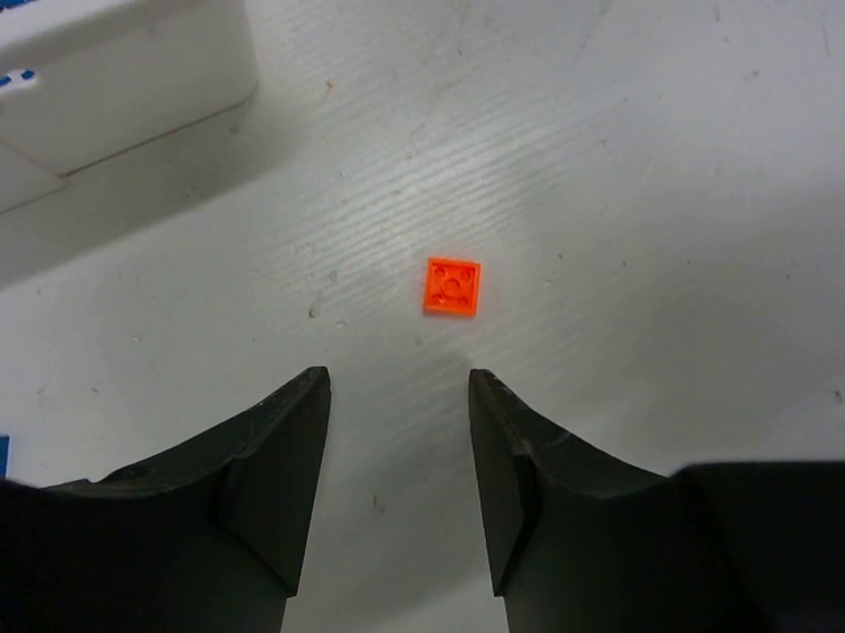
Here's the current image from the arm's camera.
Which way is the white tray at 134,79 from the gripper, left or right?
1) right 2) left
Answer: 2
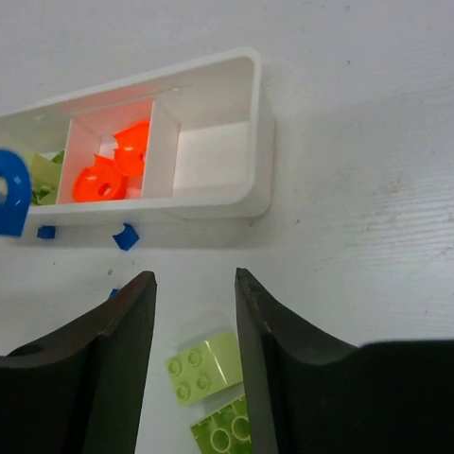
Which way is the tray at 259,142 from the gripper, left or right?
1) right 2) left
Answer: 1
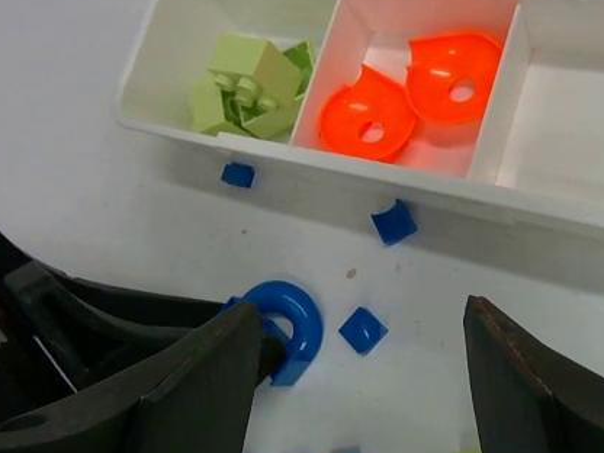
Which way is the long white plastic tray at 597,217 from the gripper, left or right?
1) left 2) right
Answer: 2
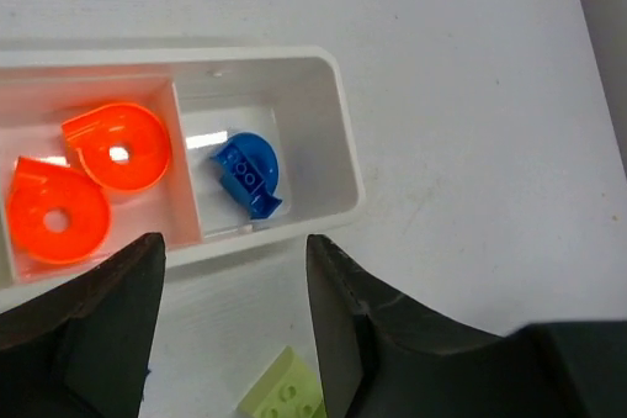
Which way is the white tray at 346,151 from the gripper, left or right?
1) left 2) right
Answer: 2
